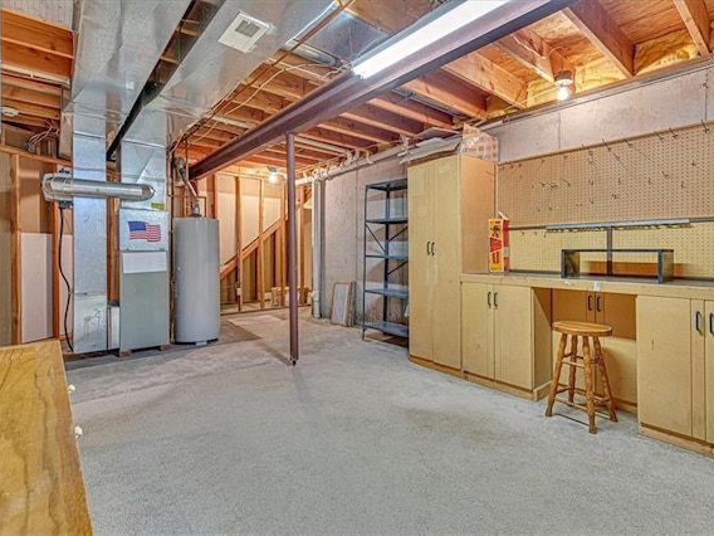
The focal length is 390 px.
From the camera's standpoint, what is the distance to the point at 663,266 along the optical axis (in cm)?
247

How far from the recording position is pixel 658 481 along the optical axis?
74.0 inches

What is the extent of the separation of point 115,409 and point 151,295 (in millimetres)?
1913

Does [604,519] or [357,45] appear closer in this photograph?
[604,519]

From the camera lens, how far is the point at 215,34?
85.0 inches

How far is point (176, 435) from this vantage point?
2.48 metres

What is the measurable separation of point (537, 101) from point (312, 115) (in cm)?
204

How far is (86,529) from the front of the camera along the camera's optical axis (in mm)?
607

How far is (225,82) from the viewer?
2775 mm

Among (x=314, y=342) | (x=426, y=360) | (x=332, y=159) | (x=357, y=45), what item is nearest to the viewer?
(x=357, y=45)

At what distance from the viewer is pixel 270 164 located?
693 centimetres

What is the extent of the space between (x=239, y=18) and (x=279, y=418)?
237 cm

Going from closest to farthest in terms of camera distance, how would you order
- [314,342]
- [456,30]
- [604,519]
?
[604,519]
[456,30]
[314,342]

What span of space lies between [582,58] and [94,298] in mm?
5171

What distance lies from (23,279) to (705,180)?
6587 mm

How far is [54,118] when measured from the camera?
14.9 ft

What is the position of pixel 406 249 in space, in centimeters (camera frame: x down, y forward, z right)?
(-24, 507, 65)

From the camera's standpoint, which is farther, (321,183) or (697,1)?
(321,183)

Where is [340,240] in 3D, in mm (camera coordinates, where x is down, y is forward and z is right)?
(-437, 6377, -267)

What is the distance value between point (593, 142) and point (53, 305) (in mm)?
6189

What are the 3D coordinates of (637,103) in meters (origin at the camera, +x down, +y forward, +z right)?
(-1.23, 2.89, 2.10)

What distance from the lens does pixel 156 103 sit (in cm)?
319
